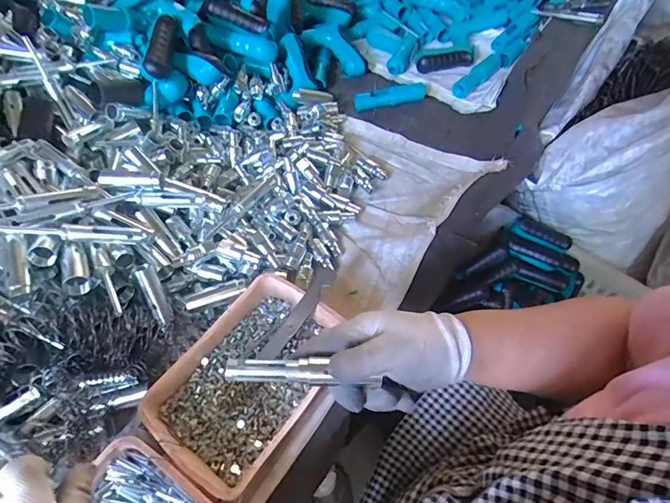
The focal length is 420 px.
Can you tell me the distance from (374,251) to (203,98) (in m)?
0.388

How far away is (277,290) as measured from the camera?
497mm

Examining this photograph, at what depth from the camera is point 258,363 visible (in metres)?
0.347

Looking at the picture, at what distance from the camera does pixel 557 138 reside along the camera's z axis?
678mm

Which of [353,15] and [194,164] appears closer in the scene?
[194,164]

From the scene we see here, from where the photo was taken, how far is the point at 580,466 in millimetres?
247

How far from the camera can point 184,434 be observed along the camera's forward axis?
420mm

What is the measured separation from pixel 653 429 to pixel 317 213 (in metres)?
0.428

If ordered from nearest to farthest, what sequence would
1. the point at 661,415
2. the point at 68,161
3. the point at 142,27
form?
the point at 661,415, the point at 68,161, the point at 142,27

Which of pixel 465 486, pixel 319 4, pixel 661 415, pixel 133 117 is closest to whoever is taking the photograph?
pixel 661 415

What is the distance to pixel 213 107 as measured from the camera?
698 millimetres

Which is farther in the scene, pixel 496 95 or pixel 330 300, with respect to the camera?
pixel 496 95

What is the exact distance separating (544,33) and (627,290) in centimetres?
51.2

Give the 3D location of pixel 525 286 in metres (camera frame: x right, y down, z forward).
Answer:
(0.379, 0.070, 0.824)

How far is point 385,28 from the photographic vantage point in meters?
0.854

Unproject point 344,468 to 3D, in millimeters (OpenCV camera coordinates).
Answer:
(23, 493, 945)

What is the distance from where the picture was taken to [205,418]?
0.431m

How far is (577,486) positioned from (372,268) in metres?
0.332

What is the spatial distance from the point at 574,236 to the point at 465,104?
353mm

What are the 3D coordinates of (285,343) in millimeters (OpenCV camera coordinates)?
(-55, 102, 460)

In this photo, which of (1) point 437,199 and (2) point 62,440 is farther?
(1) point 437,199

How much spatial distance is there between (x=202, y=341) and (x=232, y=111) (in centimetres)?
43.5

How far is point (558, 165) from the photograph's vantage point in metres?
0.660
